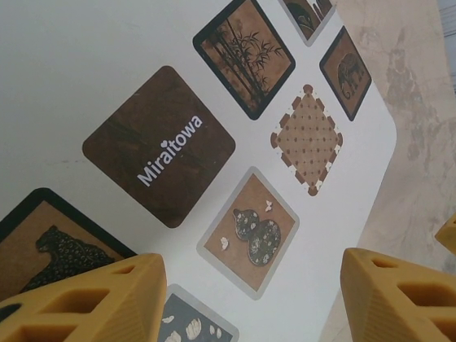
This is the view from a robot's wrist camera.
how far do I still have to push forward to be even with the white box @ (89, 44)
20mm.

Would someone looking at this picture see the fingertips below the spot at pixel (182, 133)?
Yes.

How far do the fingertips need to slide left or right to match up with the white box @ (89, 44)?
Left 44mm.

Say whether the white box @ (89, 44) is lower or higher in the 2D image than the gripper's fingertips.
Higher.

